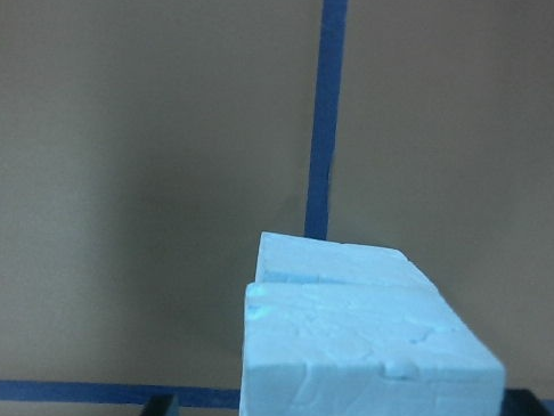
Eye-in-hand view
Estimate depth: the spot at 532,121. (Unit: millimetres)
About 222 millimetres.
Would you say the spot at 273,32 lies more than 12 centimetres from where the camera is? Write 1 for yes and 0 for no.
1
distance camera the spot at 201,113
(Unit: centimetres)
About 22.1 centimetres.
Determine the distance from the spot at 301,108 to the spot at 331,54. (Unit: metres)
About 0.025 metres.
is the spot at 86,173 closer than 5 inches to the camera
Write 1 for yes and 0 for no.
0
